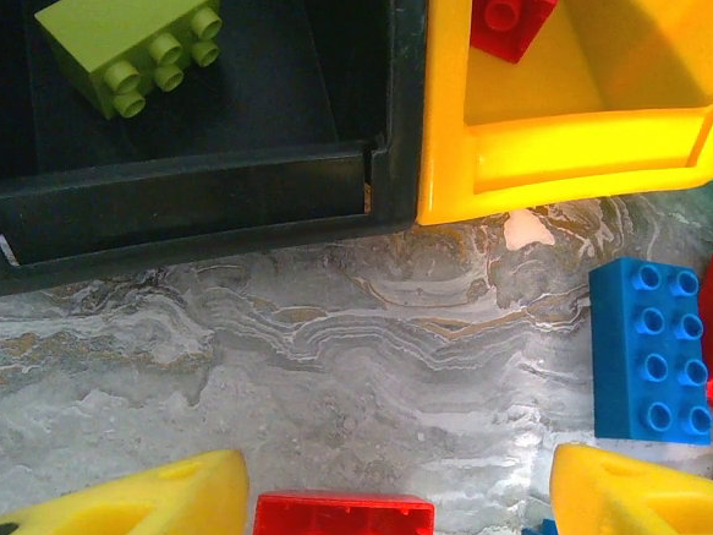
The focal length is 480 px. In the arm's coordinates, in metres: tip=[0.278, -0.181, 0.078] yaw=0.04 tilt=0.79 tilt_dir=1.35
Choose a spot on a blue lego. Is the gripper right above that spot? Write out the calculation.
Blue lego: pixel (646, 323)
Going straight down, the gripper lands at: (348, 463)
Offset right in the image ≈ 0.101 m
Offset up in the image ≈ 0.045 m
Image right, in the arm's axes = (cos(yaw), sin(yaw)) = (cos(0.04), sin(0.04)) = (0.999, 0.040)
Image up, in the arm's axes = (-sin(yaw), cos(yaw)) = (-0.040, 0.999)
Move = offset right × image right + offset up × image up = 0.101 × (0.999, 0.040) + 0.045 × (-0.040, 0.999) = (0.099, 0.049) m
Target = tip + move = (0.278, -0.181) + (0.099, 0.049) = (0.377, -0.132) m
Distance to move = √(0.099² + 0.049²) = 0.110 m
Lined up (within 0.02 m)? 0.110 ≥ 0.02, so no
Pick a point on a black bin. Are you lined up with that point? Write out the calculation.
Black bin: pixel (290, 151)
Going straight down, the gripper lands at: (348, 463)
Offset right in the image ≈ -0.024 m
Offset up in the image ≈ 0.079 m
Image right, in the arm's axes = (cos(yaw), sin(yaw)) = (cos(0.04), sin(0.04)) = (0.999, 0.040)
Image up, in the arm's axes = (-sin(yaw), cos(yaw)) = (-0.040, 0.999)
Move = offset right × image right + offset up × image up = -0.024 × (0.999, 0.040) + 0.079 × (-0.040, 0.999) = (-0.027, 0.078) m
Target = tip + move = (0.278, -0.181) + (-0.027, 0.078) = (0.251, -0.103) m
Distance to move = √((-0.027)² + 0.078²) = 0.083 m
Lined up (within 0.02 m)? 0.083 ≥ 0.02, so no
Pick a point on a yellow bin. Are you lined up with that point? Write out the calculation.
Yellow bin: pixel (630, 97)
Going straight down, the gripper lands at: (348, 463)
Offset right in the image ≈ 0.111 m
Offset up in the image ≈ 0.143 m
Image right, in the arm's axes = (cos(yaw), sin(yaw)) = (cos(0.04), sin(0.04)) = (0.999, 0.040)
Image up, in the arm's axes = (-sin(yaw), cos(yaw)) = (-0.040, 0.999)
Move = offset right × image right + offset up × image up = 0.111 × (0.999, 0.040) + 0.143 × (-0.040, 0.999) = (0.105, 0.147) m
Target = tip + move = (0.278, -0.181) + (0.105, 0.147) = (0.383, -0.034) m
Distance to move = √(0.105² + 0.147²) = 0.181 m
Lined up (within 0.02 m)? 0.181 ≥ 0.02, so no
